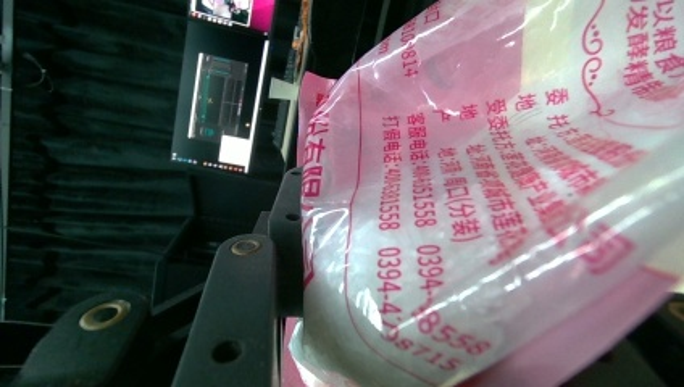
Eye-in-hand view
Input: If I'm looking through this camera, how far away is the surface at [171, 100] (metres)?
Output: 1.953
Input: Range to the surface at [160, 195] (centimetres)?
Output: 206.5
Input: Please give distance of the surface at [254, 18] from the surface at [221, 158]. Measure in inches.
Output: 27.4
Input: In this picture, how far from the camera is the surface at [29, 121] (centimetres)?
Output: 188.4
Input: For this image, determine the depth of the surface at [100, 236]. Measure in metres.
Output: 2.071
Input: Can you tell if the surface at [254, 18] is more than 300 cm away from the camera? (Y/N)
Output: N.
